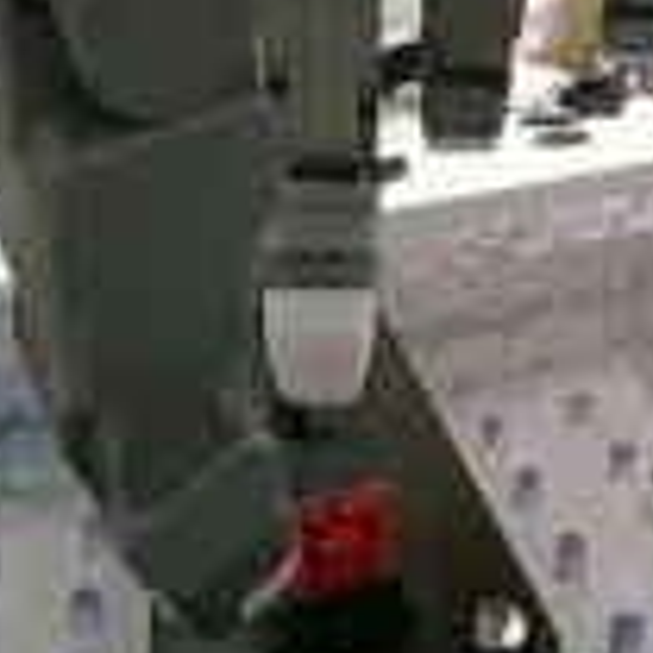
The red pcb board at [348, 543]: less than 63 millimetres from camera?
no
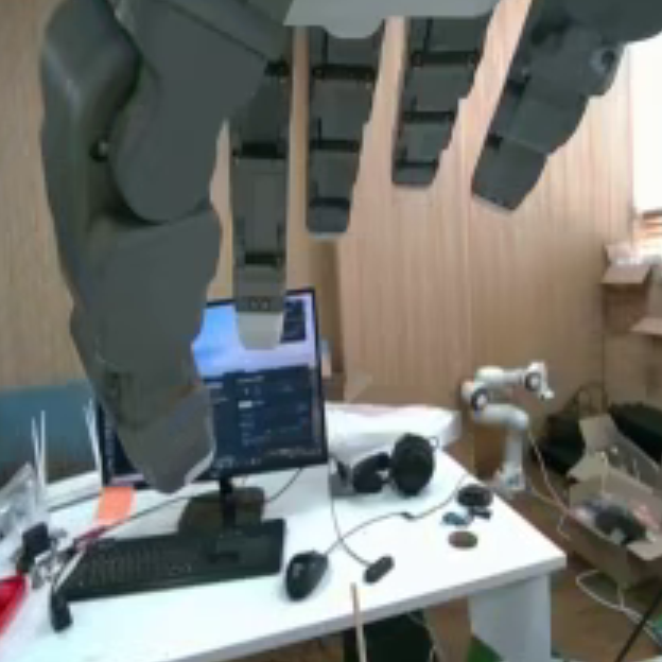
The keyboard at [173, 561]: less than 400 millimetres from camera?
no
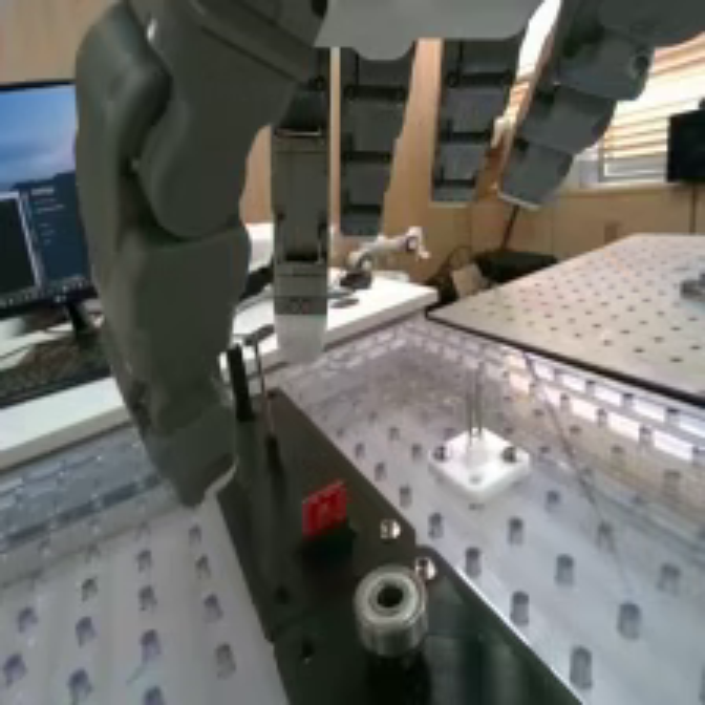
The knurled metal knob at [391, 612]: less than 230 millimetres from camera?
yes
